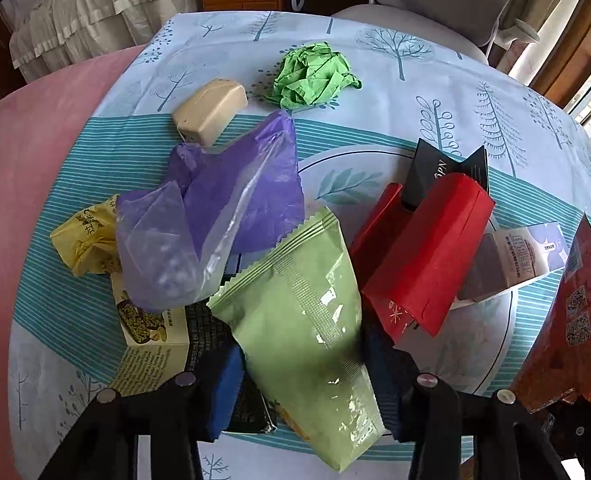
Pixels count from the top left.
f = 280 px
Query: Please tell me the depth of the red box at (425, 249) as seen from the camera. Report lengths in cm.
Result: Around 11.1 cm.
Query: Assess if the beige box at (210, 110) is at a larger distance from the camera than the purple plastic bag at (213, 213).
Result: yes
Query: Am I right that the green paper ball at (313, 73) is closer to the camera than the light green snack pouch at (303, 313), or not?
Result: no
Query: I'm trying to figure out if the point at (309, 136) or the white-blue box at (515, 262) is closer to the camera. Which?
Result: It looks like the white-blue box at (515, 262) is nearer.
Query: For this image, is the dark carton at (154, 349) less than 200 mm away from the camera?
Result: yes
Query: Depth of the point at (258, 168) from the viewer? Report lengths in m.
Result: Maybe 0.078 m.
